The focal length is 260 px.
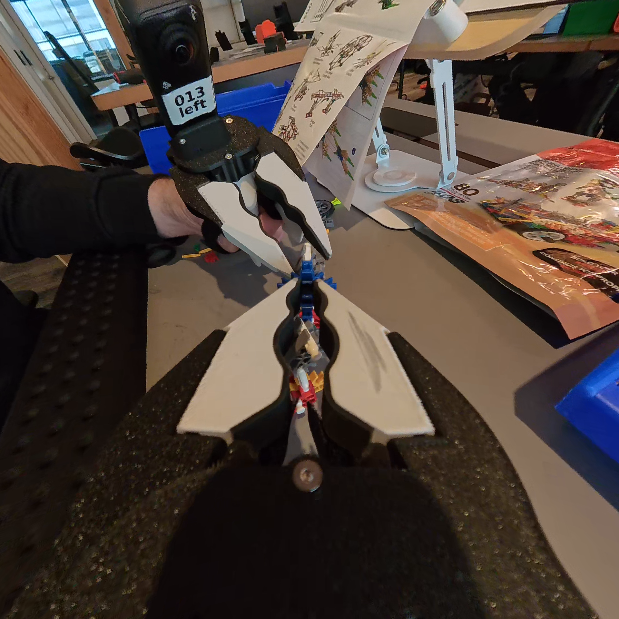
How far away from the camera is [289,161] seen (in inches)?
8.17

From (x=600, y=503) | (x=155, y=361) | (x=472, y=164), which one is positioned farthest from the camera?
(x=472, y=164)

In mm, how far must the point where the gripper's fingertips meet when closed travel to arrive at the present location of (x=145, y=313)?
220

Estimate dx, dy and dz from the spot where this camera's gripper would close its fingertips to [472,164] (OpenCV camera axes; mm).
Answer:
(251, -209, 249)

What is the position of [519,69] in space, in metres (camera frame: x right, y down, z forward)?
(1.123, -1.287, 1.391)

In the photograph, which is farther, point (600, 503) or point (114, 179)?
point (114, 179)

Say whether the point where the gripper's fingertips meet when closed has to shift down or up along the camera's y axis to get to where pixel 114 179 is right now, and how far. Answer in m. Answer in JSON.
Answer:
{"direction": "up", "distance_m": 0.128}

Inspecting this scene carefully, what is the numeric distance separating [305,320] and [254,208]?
0.465ft

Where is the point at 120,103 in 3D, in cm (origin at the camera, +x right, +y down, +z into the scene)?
(-50.1, -54.4, 68.8)

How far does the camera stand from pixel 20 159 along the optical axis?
0.603 meters

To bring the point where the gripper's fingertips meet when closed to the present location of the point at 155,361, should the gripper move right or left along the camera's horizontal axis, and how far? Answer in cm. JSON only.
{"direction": "left", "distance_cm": 14.1}

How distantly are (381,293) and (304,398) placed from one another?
0.134m

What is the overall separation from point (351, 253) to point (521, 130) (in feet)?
1.455

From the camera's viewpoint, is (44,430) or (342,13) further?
(342,13)

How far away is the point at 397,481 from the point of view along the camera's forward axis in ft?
0.166

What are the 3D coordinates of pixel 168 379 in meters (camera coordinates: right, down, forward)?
(-0.041, 0.020, 0.076)

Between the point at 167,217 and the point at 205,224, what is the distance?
116 mm

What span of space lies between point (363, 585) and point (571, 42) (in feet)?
6.358

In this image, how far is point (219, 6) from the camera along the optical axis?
4.769m

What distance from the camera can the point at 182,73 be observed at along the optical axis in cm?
17.4

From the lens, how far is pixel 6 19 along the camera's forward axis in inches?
134.30

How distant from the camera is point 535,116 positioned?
58.94 inches

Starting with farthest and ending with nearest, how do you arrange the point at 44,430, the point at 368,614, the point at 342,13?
the point at 342,13, the point at 44,430, the point at 368,614

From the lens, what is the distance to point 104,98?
669 millimetres

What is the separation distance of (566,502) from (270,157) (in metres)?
0.287

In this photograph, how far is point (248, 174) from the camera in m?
0.224
